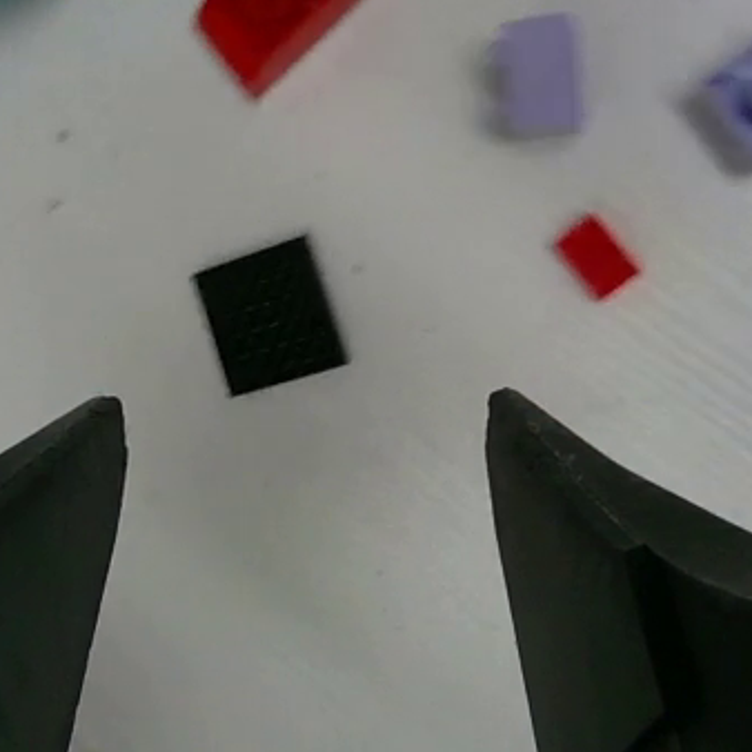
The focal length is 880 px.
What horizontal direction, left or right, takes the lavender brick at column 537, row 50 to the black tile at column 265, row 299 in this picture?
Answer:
left
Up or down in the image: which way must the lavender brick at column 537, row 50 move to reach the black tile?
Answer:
down
